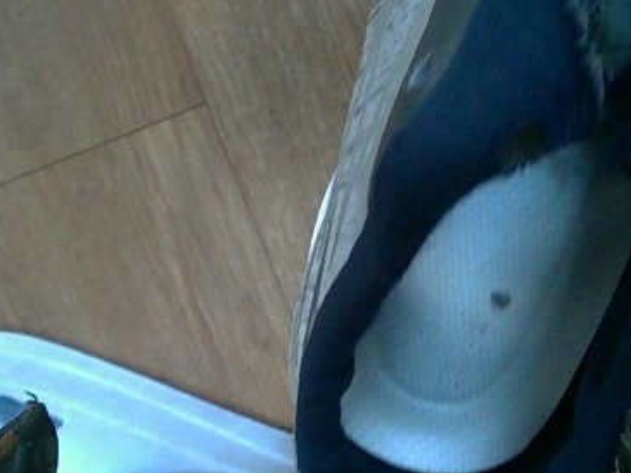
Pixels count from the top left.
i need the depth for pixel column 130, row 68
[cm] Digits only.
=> 21.3
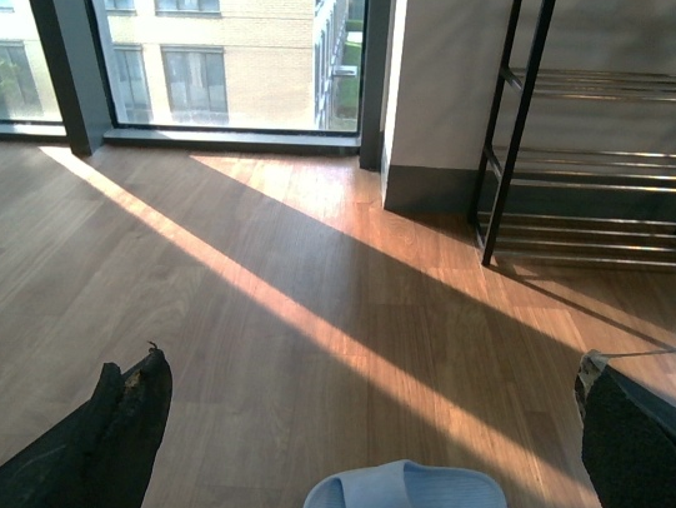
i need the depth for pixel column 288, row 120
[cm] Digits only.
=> 154.2
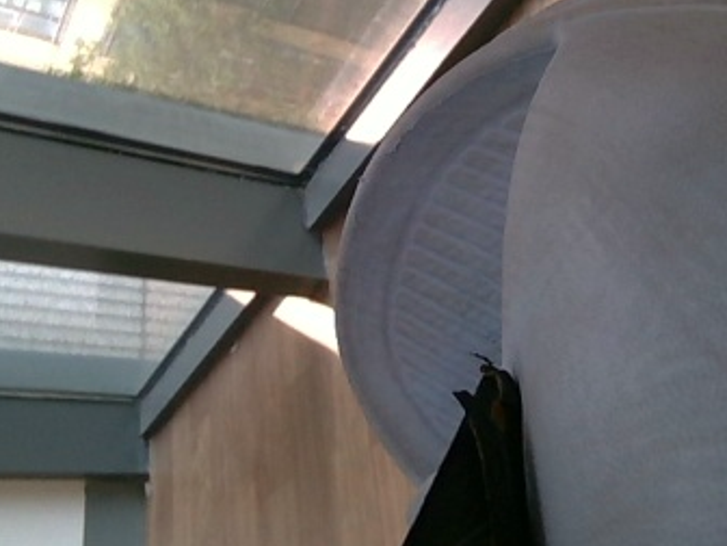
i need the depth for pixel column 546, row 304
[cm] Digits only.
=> 8.5
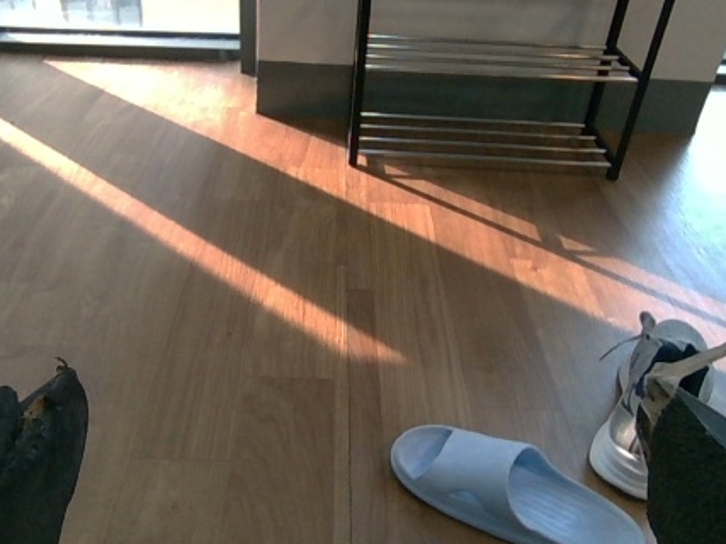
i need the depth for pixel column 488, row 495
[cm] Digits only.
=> 66.2
